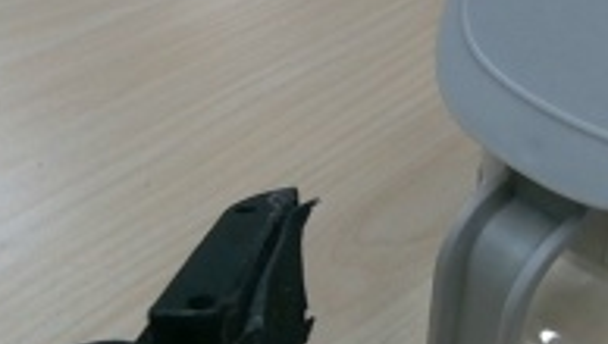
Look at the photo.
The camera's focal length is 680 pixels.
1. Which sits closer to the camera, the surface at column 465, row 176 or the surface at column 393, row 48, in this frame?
That would be the surface at column 465, row 176.
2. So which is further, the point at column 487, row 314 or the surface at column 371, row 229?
The surface at column 371, row 229, I'd say.
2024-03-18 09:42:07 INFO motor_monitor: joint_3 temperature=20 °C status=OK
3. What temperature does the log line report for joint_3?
The log line reports 20 °C for joint_3.
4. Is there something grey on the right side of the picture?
Yes, there is.
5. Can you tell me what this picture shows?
A black gripper tip reaches in from the bottom over a light wood-grain surface, with a smooth, rounded grey object on the right.
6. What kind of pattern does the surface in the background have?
It has a pale wood-grain pattern with streaks running diagonally.
